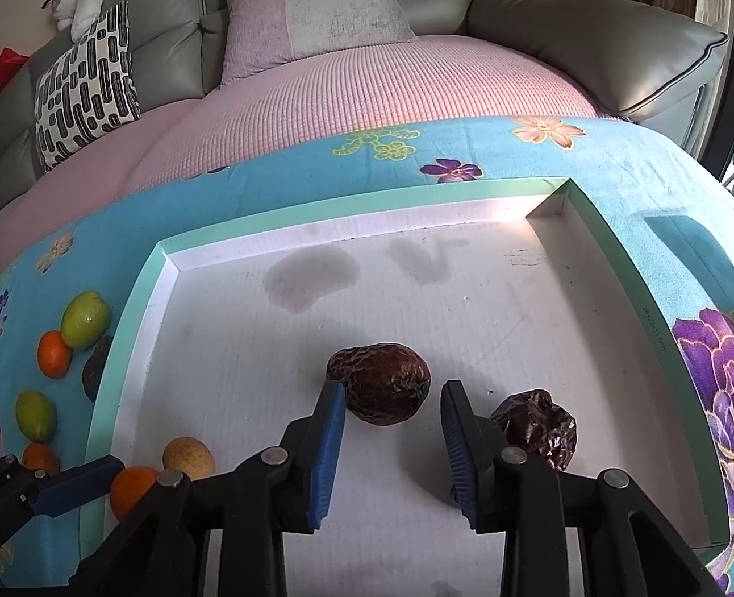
The estimated depth of point (x=678, y=367) from the camera is 109 millimetres.
The pink-covered sofa at pixel (x=380, y=92) sits 384 millimetres from the camera.
From the lens, the dark wrinkled date at pixel (x=385, y=382) is about 126 millimetres away.
Between point (x=678, y=367) and the dark wrinkled date at pixel (x=385, y=382), the distance is 135 millimetres.
The Euclidean distance from the pink-covered sofa at pixel (x=380, y=92) to point (x=676, y=351) measures 414 millimetres.
The distance between the lens and point (x=333, y=527) is 123 millimetres.
Of point (x=569, y=269) and point (x=536, y=352), the more distant from the viewpoint is point (x=569, y=269).
The depth of point (x=676, y=351) is 111 millimetres.
